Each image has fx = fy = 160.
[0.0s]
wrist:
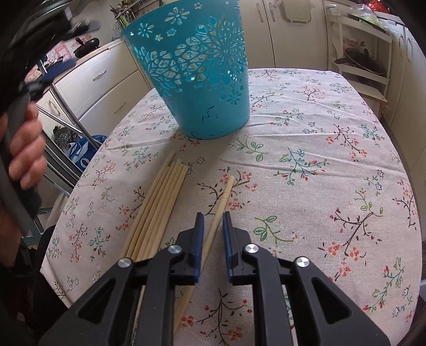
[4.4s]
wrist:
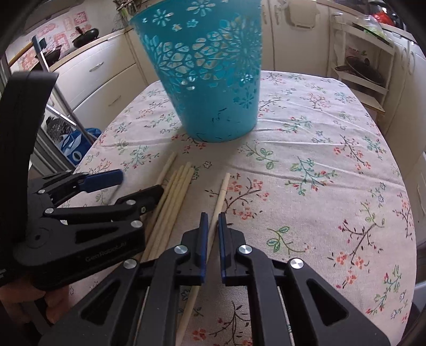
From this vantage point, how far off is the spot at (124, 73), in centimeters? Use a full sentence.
Looking through the camera, the spot at (124, 73) is about 100.0 centimetres away.

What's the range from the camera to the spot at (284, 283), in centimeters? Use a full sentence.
Along the camera's viewing axis, the spot at (284, 283) is 6.2 centimetres out.

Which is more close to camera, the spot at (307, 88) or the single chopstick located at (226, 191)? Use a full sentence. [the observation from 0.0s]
Out of the spot at (307, 88) and the single chopstick located at (226, 191), closest to the camera is the single chopstick located at (226, 191).

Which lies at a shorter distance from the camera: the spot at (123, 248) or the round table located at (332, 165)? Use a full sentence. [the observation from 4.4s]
Between the round table located at (332, 165) and the spot at (123, 248), the nearer to the camera turns out to be the spot at (123, 248).

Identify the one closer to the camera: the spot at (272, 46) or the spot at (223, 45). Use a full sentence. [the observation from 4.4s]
Between the spot at (272, 46) and the spot at (223, 45), the lens is nearest to the spot at (223, 45).

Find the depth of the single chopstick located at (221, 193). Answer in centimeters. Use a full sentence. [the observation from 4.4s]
Looking through the camera, the single chopstick located at (221, 193) is about 14.5 centimetres away.

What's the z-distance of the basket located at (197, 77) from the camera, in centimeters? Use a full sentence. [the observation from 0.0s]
The basket located at (197, 77) has a depth from the camera of 13.0 centimetres.

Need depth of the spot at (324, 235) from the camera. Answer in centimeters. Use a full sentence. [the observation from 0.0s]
From where the picture was taken, the spot at (324, 235) is about 9.8 centimetres away.

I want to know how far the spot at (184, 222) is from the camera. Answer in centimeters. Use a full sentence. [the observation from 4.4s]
The spot at (184, 222) has a depth from the camera of 13.6 centimetres.

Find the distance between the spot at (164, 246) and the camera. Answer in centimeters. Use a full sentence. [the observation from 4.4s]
Seen from the camera, the spot at (164, 246) lies at a depth of 12.4 centimetres.

